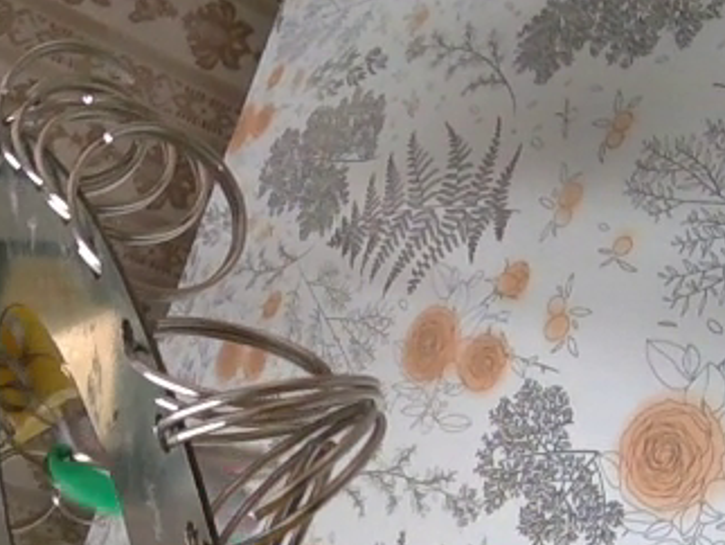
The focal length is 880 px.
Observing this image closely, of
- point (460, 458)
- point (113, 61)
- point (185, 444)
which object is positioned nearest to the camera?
point (185, 444)

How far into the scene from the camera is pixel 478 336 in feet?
1.385

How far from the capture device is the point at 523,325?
1.313ft

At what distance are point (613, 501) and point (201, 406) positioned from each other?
0.279m

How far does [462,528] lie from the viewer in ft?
1.271

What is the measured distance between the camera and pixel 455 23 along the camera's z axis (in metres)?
0.530

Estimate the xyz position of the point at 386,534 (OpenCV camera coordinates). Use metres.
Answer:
(0.011, 0.126, 0.424)

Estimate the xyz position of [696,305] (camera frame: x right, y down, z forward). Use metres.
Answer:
(0.118, 0.012, 0.335)

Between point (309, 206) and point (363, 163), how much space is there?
0.188ft

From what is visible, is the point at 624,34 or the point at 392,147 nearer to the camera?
the point at 624,34

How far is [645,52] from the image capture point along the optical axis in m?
0.400

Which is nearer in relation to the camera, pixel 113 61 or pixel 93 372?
pixel 93 372

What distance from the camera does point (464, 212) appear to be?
46.2 cm

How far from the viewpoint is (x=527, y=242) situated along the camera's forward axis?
1.371ft

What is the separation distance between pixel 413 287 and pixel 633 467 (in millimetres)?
172

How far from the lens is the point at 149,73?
80.0 centimetres

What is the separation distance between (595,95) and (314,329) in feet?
0.706

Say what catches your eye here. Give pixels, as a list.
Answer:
- small green tag (86,483)
